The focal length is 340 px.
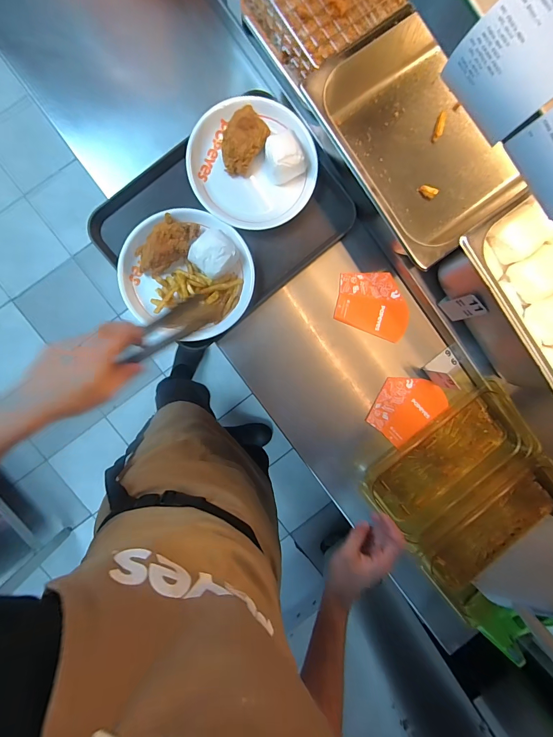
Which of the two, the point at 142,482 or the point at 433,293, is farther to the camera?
the point at 433,293

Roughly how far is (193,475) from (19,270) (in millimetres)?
1303

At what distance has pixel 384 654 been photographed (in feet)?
4.07

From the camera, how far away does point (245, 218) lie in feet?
1.96

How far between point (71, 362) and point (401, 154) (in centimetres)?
62.1

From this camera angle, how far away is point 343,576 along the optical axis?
45.6cm

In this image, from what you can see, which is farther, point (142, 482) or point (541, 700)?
point (541, 700)

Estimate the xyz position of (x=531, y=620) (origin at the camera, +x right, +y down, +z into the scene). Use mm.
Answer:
(423, 417, 561)

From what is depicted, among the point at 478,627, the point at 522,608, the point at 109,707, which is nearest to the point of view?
the point at 109,707

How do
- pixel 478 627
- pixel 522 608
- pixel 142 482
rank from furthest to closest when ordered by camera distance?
pixel 478 627 > pixel 522 608 > pixel 142 482

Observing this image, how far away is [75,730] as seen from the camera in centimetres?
15.5

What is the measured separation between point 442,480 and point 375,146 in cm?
62.6

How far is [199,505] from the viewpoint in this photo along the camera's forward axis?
0.45m

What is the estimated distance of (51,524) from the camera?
1.36 meters

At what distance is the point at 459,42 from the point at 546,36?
0.06m

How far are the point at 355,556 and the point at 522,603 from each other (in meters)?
0.38

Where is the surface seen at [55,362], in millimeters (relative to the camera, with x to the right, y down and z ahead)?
(-223, -7, 342)

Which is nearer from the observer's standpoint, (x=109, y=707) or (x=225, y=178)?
(x=109, y=707)

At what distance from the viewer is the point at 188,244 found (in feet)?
1.88

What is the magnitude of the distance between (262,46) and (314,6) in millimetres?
111

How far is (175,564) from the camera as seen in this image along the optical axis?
0.995 feet

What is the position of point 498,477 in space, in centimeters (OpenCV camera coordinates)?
(43.1, 21.1, 65.8)

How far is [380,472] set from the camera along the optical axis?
621 mm
